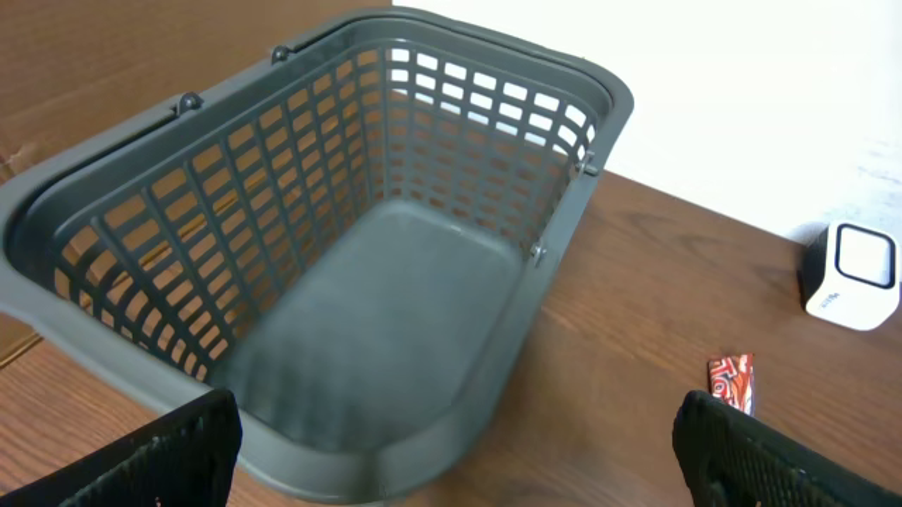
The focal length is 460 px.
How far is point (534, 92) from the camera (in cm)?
46.8
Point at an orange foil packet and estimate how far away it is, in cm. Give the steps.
Position in the image: (730, 373)
Edges: (711, 387), (753, 384)
Apparent size = sqrt((753 - 711)**2 + (387 - 384)**2) = 42 px
Actual size ~ 4.4 cm
Distance from the camera = focal length * actual size / apparent size = 460 * 4.4 / 42 = 48.2 cm
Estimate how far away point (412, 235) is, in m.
0.61
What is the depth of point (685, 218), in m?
0.72
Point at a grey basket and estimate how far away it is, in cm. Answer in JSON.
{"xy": [305, 231], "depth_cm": 52.1}
